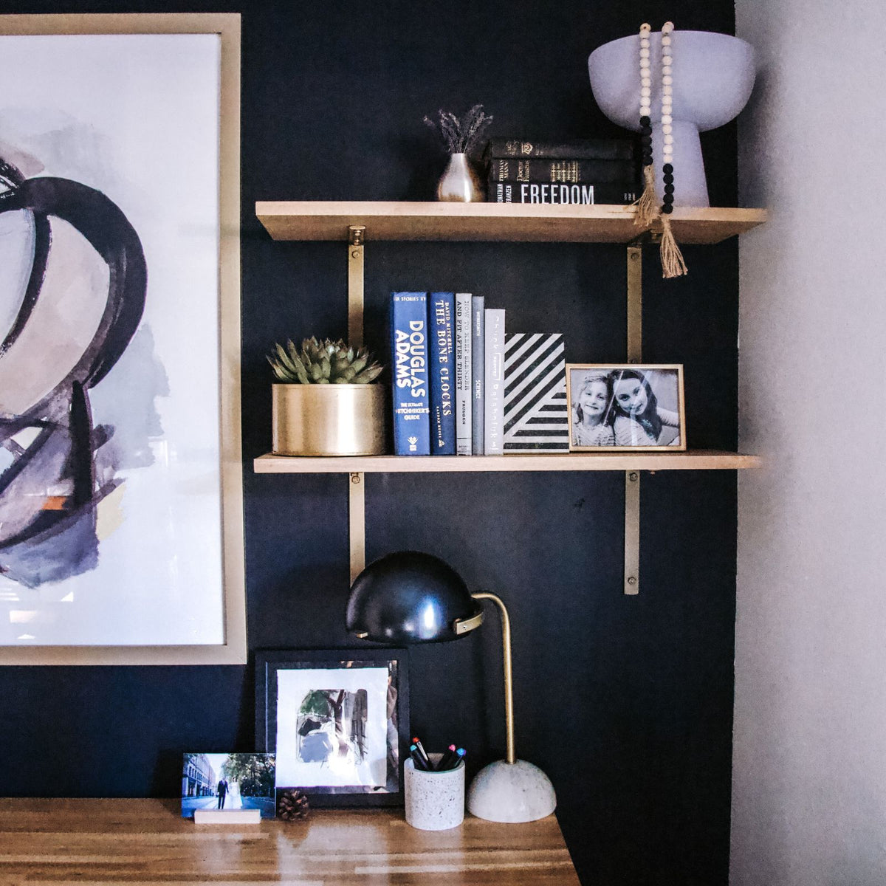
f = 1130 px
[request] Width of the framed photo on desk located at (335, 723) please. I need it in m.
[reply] 0.24 metres.
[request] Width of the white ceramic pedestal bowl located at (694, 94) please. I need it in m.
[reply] 0.24 metres.
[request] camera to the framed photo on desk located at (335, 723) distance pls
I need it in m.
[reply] 1.62 metres.
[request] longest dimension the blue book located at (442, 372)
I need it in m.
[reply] 0.21 metres.
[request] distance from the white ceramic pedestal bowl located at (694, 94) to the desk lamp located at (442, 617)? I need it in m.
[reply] 0.76 metres.
